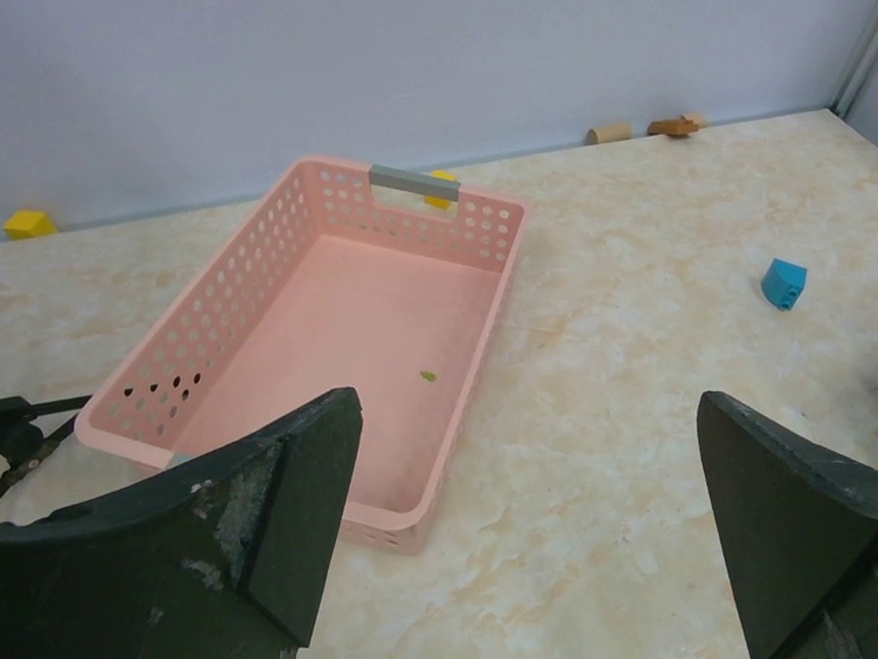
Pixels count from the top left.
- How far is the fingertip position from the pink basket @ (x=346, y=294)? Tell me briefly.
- 40.9 centimetres.
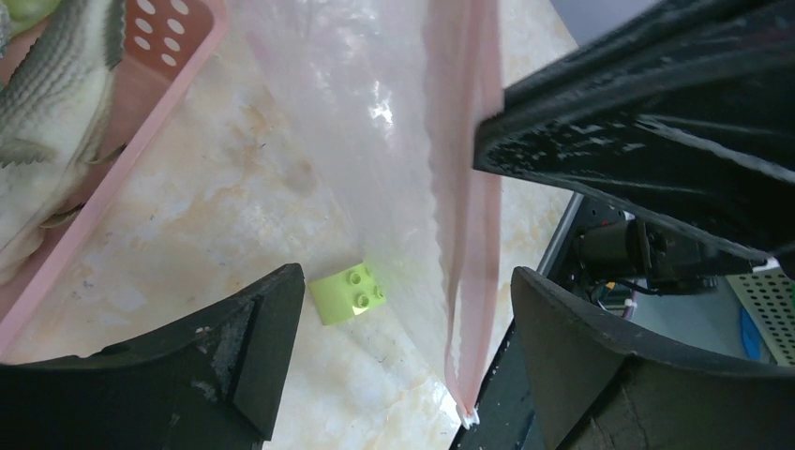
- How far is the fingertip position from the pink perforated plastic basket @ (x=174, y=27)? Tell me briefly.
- 17.5 centimetres.
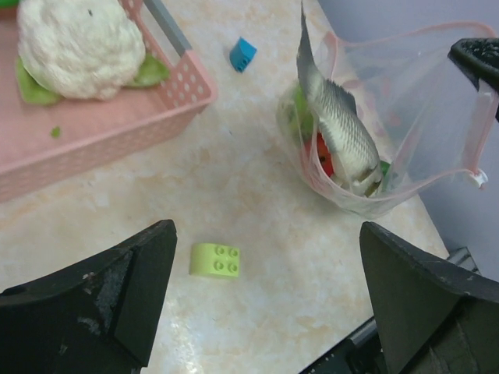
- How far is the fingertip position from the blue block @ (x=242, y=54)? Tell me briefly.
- 40.8 centimetres.
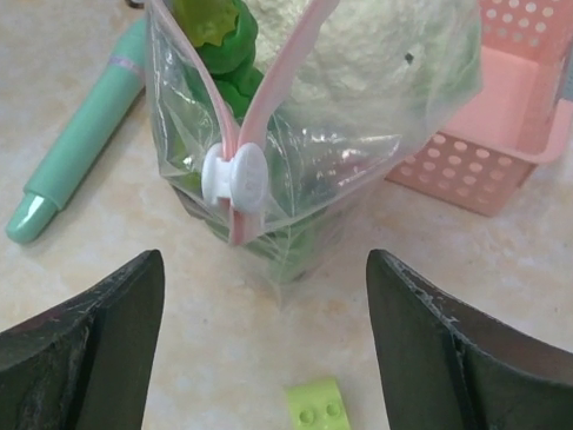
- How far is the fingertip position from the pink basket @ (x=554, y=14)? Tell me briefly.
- 42.0 centimetres.
